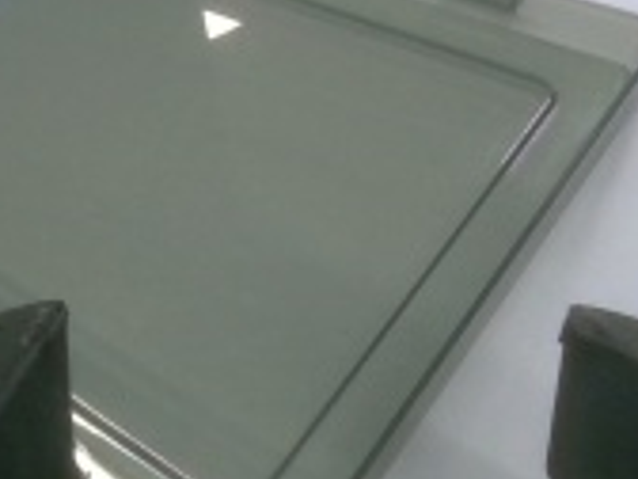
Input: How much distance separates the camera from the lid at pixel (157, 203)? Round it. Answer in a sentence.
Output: Measured from the camera, the lid at pixel (157, 203) is 0.19 m away.
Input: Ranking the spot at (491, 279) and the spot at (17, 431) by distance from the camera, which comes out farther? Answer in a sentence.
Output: Of the pair the spot at (491, 279) and the spot at (17, 431), the one farther out is the spot at (491, 279).
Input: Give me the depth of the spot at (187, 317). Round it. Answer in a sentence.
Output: The spot at (187, 317) lies at roughly 0.17 m from the camera.
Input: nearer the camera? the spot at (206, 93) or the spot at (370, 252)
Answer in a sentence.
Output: Of the spot at (206, 93) and the spot at (370, 252), the camera is closer to the spot at (370, 252).
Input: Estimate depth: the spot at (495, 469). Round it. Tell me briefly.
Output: The depth at the spot at (495, 469) is 0.14 m.
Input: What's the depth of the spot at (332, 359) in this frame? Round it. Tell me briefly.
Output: The spot at (332, 359) is at a depth of 0.16 m.
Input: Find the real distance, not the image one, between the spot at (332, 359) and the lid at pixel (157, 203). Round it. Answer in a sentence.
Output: Between the spot at (332, 359) and the lid at pixel (157, 203), the distance is 0.06 m.
